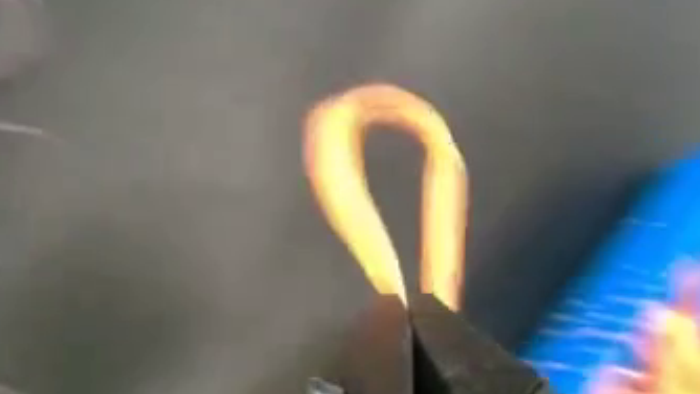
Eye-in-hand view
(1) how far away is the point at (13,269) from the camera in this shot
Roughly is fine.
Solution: around 192 mm
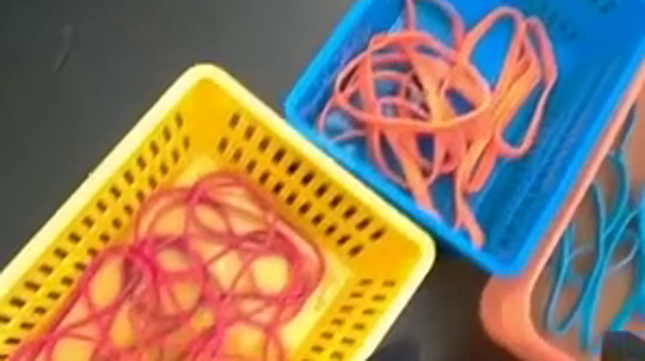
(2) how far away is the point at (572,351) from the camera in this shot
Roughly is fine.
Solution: around 324 mm
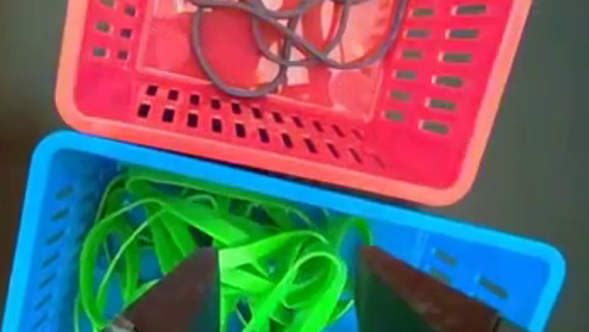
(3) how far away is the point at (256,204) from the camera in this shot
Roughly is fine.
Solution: around 189 mm
